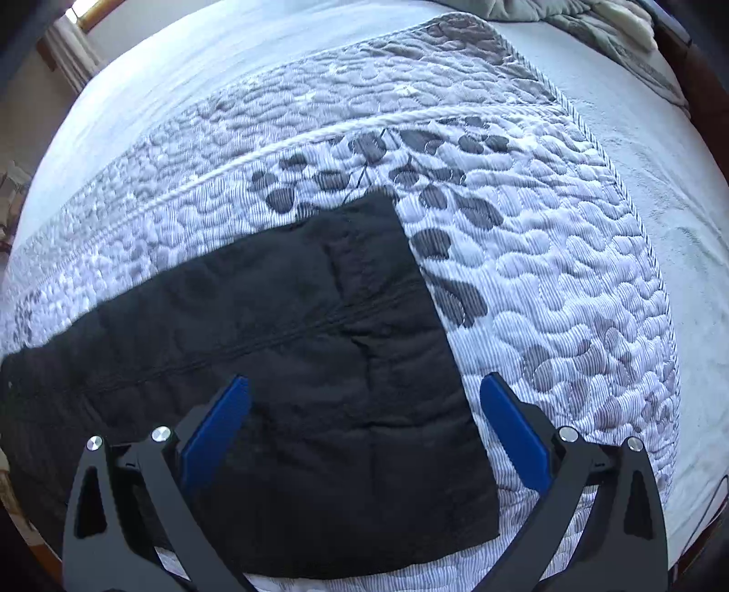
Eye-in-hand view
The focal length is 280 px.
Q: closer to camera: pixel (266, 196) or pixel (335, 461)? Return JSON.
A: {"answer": "pixel (335, 461)"}
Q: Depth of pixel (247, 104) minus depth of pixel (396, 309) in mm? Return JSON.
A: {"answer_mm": 84}
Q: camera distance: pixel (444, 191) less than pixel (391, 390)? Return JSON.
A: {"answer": false}
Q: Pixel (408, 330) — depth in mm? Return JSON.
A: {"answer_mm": 119}
